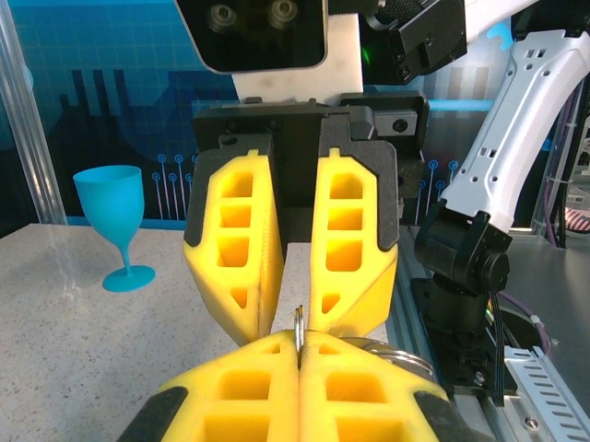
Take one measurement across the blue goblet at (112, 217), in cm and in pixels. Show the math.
Real size ≈ 18.2 cm
Edge pixels: (106, 166), (123, 291)
Size in the image = √((123 - 106)² + (291 - 166)²) = 126 px
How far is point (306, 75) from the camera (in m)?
0.145
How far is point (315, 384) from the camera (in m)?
0.066
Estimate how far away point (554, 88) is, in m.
0.327
